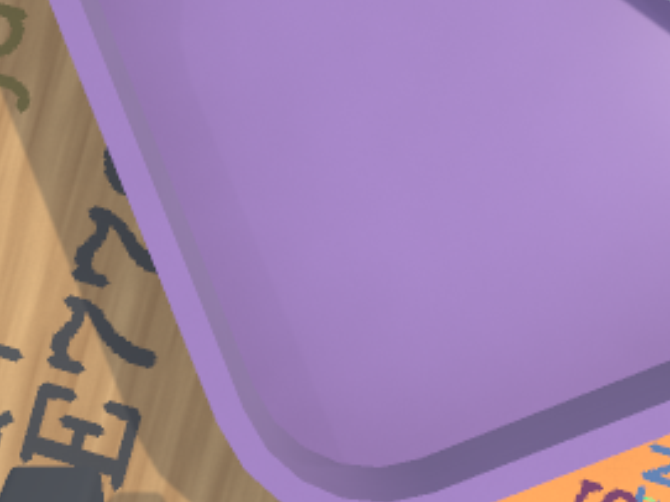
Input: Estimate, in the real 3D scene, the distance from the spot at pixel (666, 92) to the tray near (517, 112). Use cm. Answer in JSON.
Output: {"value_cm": 3.2}
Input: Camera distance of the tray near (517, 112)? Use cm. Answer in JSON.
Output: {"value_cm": 18.9}
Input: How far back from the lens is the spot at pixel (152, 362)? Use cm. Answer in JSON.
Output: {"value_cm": 19.4}
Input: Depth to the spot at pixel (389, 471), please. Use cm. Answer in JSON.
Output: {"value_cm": 18.9}
